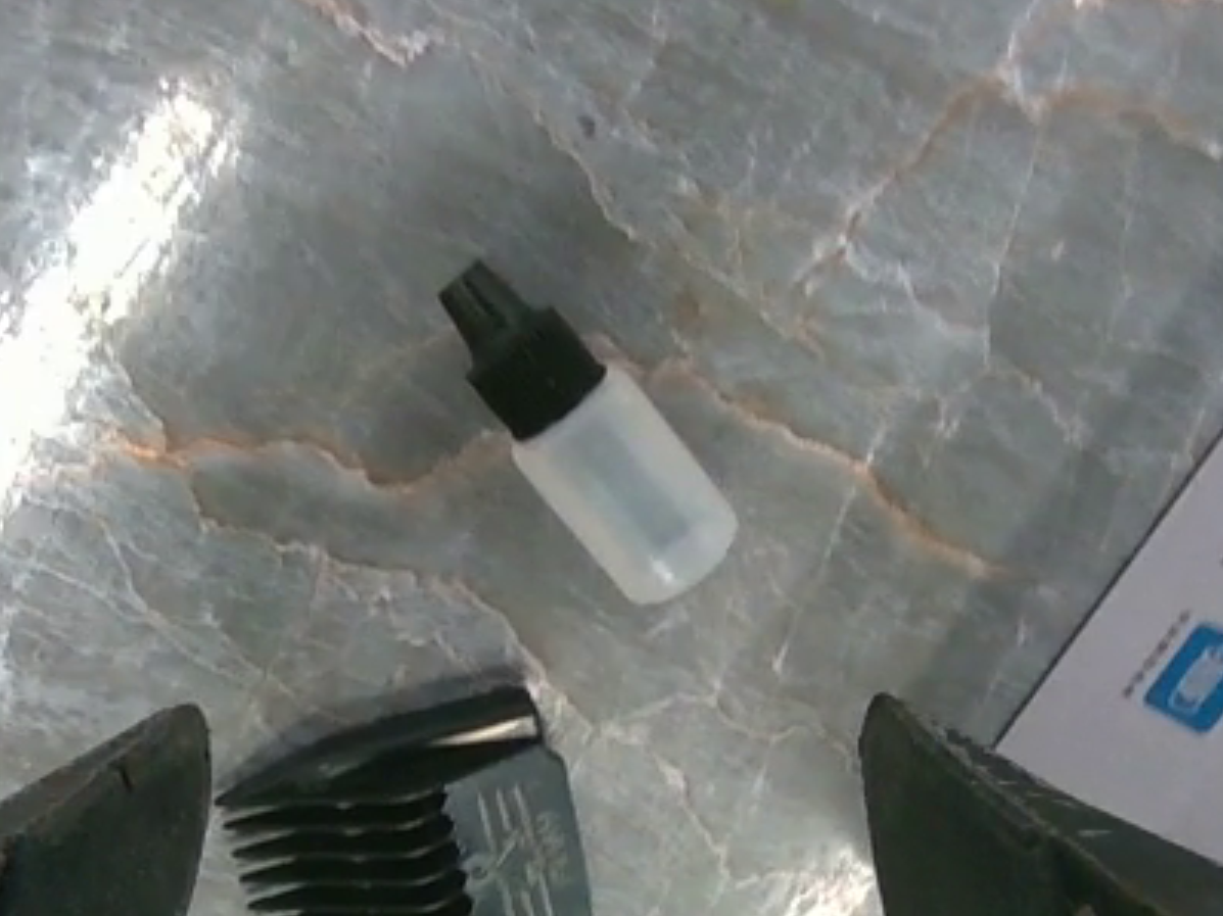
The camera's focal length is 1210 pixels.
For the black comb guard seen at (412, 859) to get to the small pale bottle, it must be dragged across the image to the right.
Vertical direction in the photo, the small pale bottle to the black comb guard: down.
